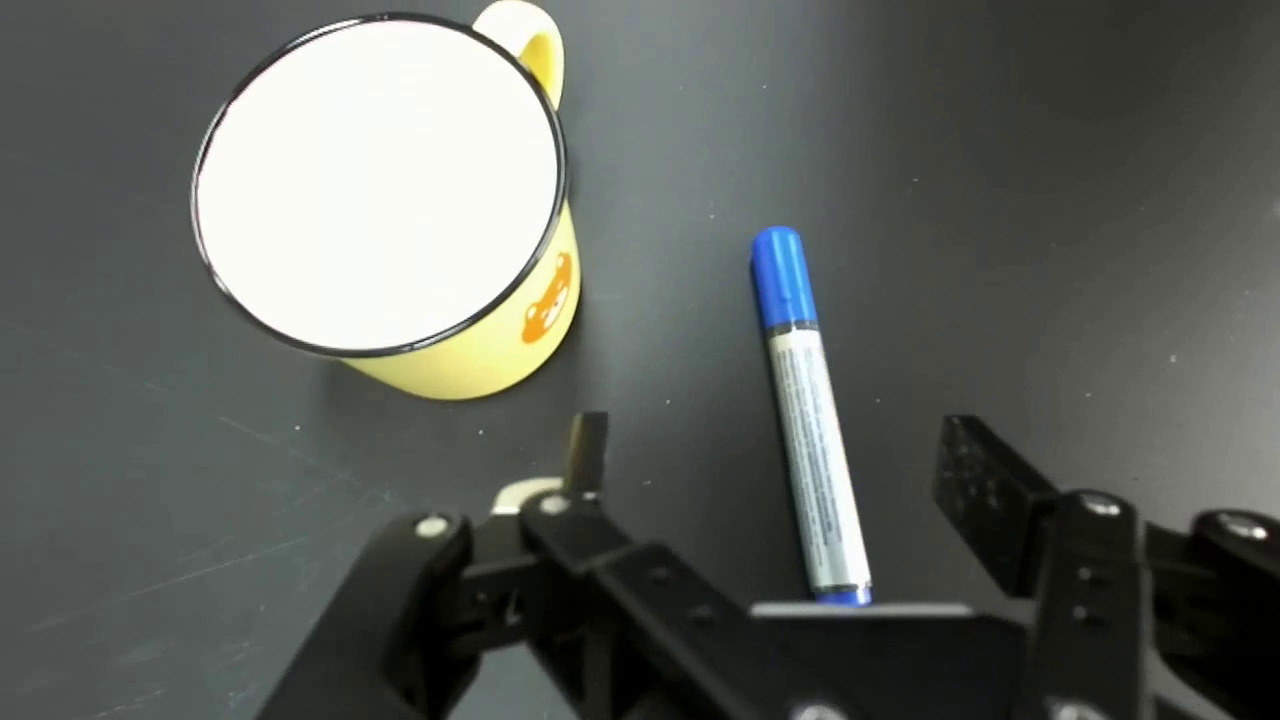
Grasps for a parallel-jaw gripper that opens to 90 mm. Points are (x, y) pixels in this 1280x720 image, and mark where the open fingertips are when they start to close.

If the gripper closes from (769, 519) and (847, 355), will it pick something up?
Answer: No

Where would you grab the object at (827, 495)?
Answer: [[746, 412], [860, 396]]

